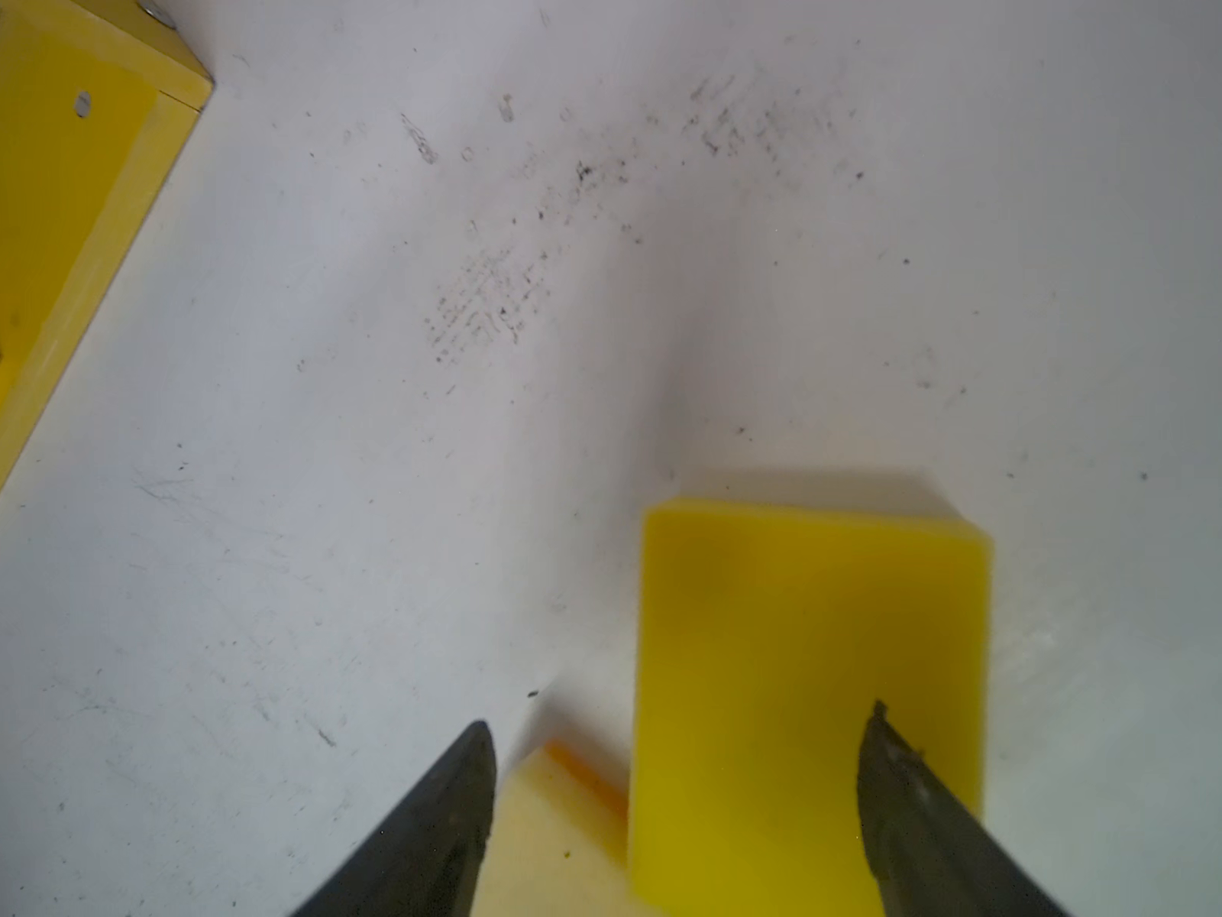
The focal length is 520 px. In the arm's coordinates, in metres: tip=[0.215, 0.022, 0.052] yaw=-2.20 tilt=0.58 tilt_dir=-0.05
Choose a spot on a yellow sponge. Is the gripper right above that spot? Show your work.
Yellow sponge: at (555, 848)
Going straight down, the gripper lands at: (699, 704)
Gap right in the image ≈ -0.039 m
Gap up in the image ≈ -0.040 m
Image right, in the arm's axes = (cos(yaw), sin(yaw)) = (cos(-2.20), sin(-2.20)) = (-0.589, -0.808)
Image up, in the arm's axes = (-sin(yaw), cos(yaw)) = (0.808, -0.589)
Move = gap right × image right + gap up × image up = -0.039 × (-0.589, -0.808) + (-0.040) × (0.808, -0.589) = (-0.009, 0.055) m
New position = tip + move = (0.215, 0.022) + (-0.009, 0.055) = (0.206, 0.077) m
Distance to move = √((-0.009)² + 0.055²) = 0.056 m
Lined up (within 0.02 m)? 0.056 ≥ 0.02, so no
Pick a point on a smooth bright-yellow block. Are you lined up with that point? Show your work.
Smooth bright-yellow block: at (805, 616)
Going straight down, the gripper lands at: (699, 704)
Gap right in the image ≈ 0.022 m
Gap up in the image ≈ 0.020 m
Image right, in the arm's axes = (cos(yaw), sin(yaw)) = (cos(-2.20), sin(-2.20)) = (-0.589, -0.808)
Image up, in the arm's axes = (-sin(yaw), cos(yaw)) = (0.808, -0.589)
Move = gap right × image right + gap up × image up = 0.022 × (-0.589, -0.808) + 0.020 × (0.808, -0.589) = (0.003, -0.030) m
New position = tip + move = (0.215, 0.022) + (0.003, -0.030) = (0.218, -0.008) m
Distance to move = √(0.003² + (-0.030)²) = 0.030 m
Lined up (within 0.02 m)? 0.030 ≥ 0.02, so no
